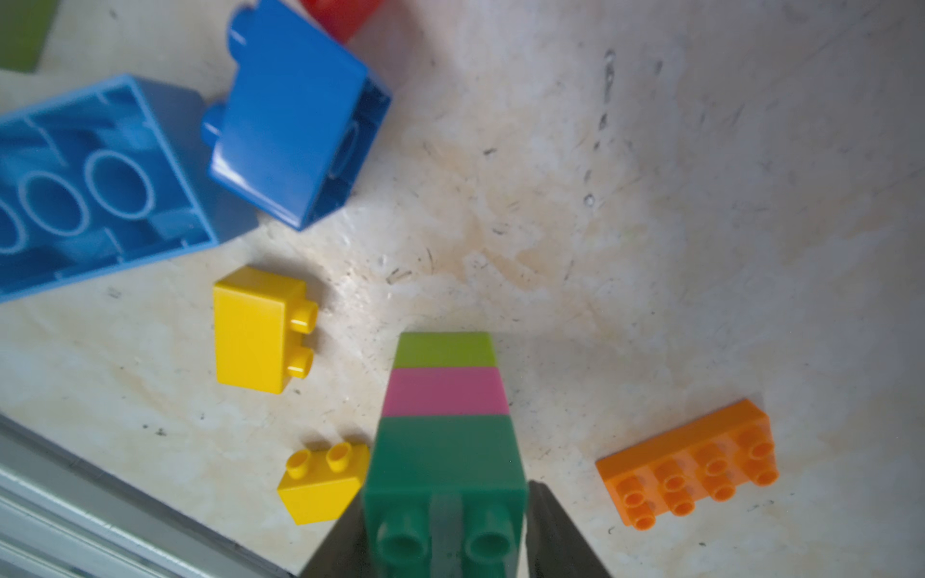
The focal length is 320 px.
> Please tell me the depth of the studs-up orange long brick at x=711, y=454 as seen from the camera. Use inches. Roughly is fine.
5
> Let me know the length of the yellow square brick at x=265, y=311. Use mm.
34
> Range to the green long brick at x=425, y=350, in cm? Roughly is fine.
10
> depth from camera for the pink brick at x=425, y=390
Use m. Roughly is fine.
0.09
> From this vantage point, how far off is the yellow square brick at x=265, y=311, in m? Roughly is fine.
0.09
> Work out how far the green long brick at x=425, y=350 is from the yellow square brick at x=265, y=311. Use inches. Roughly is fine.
2
